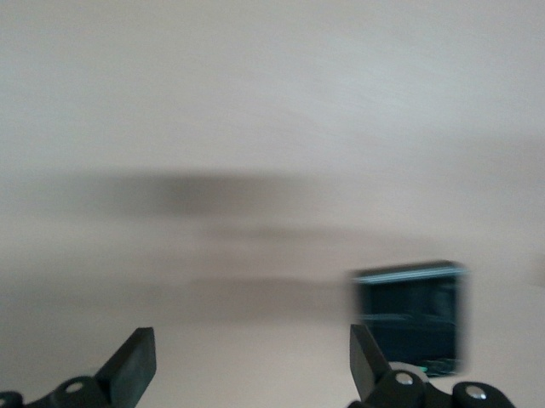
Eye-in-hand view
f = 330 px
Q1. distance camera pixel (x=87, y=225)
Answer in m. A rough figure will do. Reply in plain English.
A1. Depth: 0.23 metres.

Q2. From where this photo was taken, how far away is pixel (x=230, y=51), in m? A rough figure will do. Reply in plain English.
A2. Depth: 0.21 metres.

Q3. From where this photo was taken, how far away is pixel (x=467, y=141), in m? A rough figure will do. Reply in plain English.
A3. Pixel (x=467, y=141) sits about 0.22 metres away.

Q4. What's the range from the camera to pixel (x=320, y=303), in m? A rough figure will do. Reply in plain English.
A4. 0.24 metres.

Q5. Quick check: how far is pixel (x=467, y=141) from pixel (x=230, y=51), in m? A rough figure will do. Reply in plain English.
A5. Around 0.17 metres, point to point.

